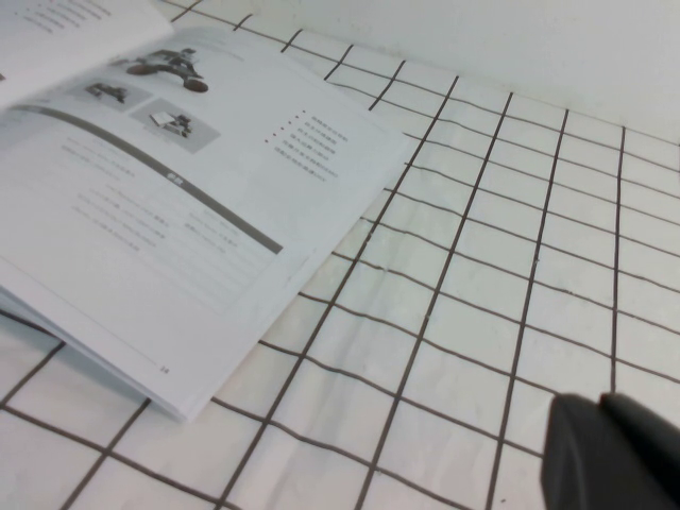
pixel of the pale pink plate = Not in frame
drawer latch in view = NO
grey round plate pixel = Not visible
pixel of the book = 160,213
